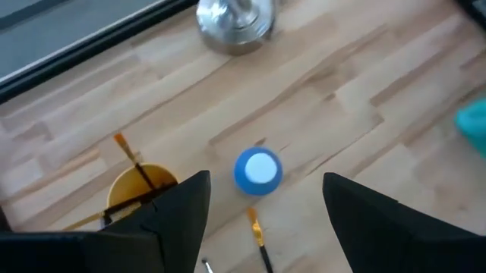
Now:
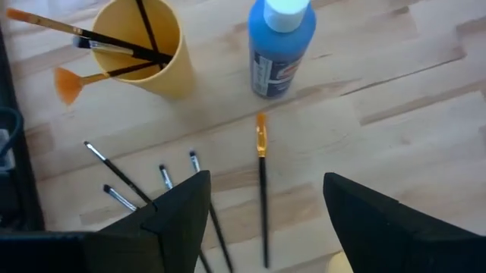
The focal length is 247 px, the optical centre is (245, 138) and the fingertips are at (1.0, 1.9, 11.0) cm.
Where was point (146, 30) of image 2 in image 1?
[145, 181]
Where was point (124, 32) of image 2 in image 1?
[130, 190]
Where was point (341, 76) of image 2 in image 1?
[302, 159]
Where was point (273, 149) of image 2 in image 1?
[268, 235]
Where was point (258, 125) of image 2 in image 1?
[251, 220]
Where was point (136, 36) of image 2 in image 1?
[138, 187]
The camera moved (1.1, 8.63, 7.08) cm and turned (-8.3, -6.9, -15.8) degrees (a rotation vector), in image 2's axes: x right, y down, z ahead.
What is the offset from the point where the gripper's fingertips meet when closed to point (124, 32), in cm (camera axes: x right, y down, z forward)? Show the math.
Match in image 1: (130, 190)
Lens distortion: small
Corrected for the turn = (130, 190) rotated by (8.3, 6.9, 15.8) degrees = (161, 125)
Shift in y = 125 - 32 = 93 px
Pixels from centre = 125 - 138 = -13 px
Depth = (focal length * move down - pixels from centre * move ahead) / shift = (247 * 8.63 - (-13) * 7.08) / 93 = (2131.61 - (-92.04)) / 93 = 2223.65 / 93 = 23.9 cm
Right of the camera ~ -11.8 cm
Down from the camera ~ -10.4 cm
From the fingertips = (right, down, depth) - fingertips = (-11.8, -10.4, 23.9) - (1.0, 1.9, 11.0) = (-12.8, -12.3, 12.9) cm
Between the fingers? no
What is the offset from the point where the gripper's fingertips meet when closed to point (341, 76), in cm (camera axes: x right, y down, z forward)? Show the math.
Match in image 1: (302, 159)
Lens distortion: small
Corrected for the turn = (302, 159) rotated by (8.3, 6.9, 15.8) degrees = (330, 143)
Shift in y = 143 - 76 = 67 px
Pixels from centre = 143 - 138 = 5 px
Depth = (focal length * move down - pixels from centre * move ahead) / shift = (247 * 8.63 - 5 * 7.08) / 67 = (2131.61 - 35.4) / 67 = 2096.21 / 67 = 31.3 cm
Right of the camera ~ 12.2 cm
Down from the camera ~ -8.0 cm
From the fingertips = (right, down, depth) - fingertips = (12.2, -8.0, 31.3) - (1.0, 1.9, 11.0) = (11.2, -9.9, 20.3) cm
Between the fingers? no
